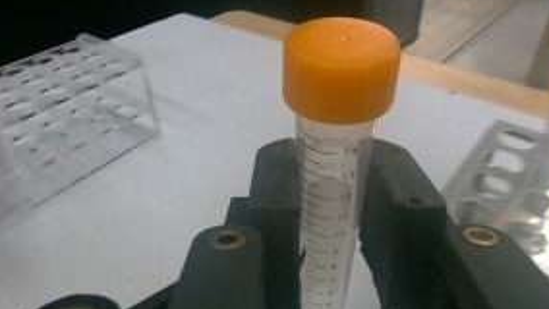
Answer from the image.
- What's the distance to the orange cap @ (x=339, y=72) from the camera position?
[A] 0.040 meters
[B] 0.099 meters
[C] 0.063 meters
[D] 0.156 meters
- [C] 0.063 meters
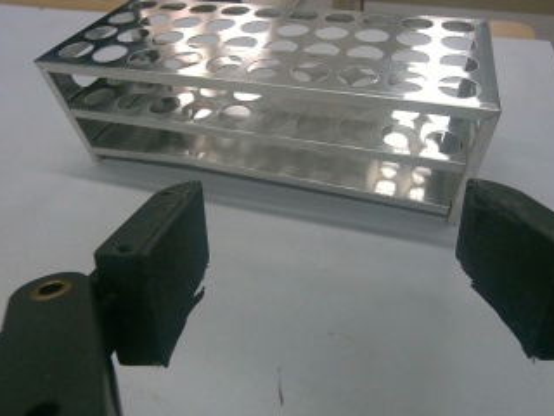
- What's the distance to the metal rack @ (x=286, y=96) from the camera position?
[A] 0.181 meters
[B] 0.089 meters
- [A] 0.181 meters
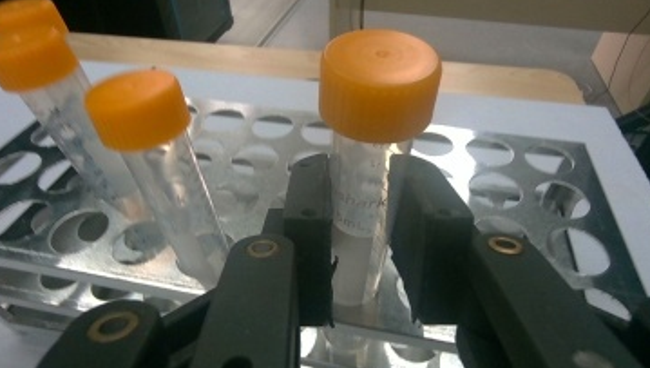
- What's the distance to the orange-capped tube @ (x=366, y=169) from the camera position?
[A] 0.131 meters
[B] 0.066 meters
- [B] 0.066 meters
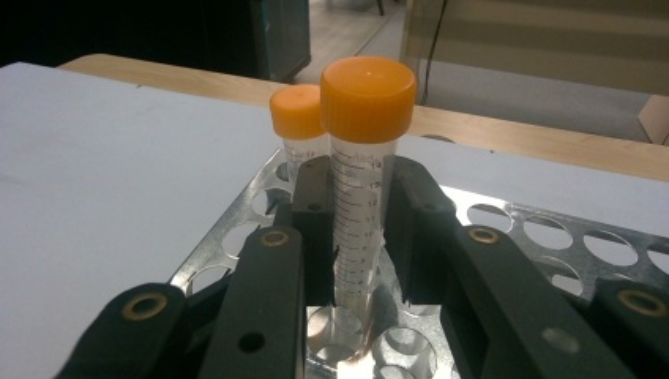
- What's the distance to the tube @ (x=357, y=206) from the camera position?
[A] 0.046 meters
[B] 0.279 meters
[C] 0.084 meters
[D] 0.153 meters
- [C] 0.084 meters
